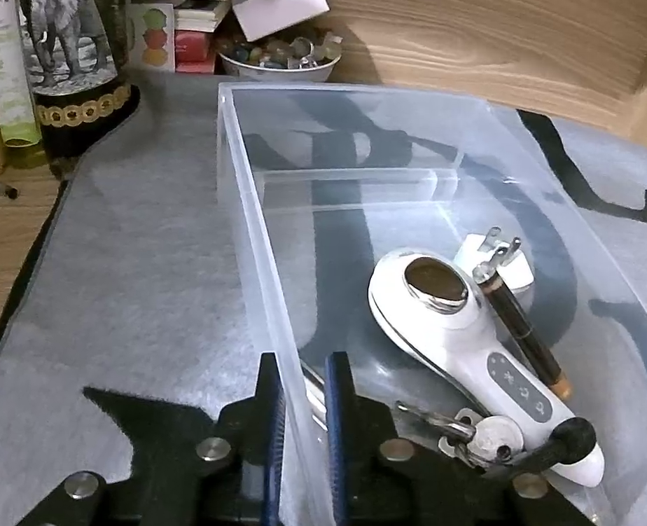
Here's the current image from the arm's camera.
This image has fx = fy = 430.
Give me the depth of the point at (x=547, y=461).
That's 5.7 in.
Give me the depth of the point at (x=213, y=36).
That's 11.7 in.
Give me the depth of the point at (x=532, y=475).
That's 2.7 in.
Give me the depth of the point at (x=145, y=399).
That's 6.6 in.
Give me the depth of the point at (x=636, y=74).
That's 16.7 in.
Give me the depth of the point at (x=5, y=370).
That's 6.4 in.
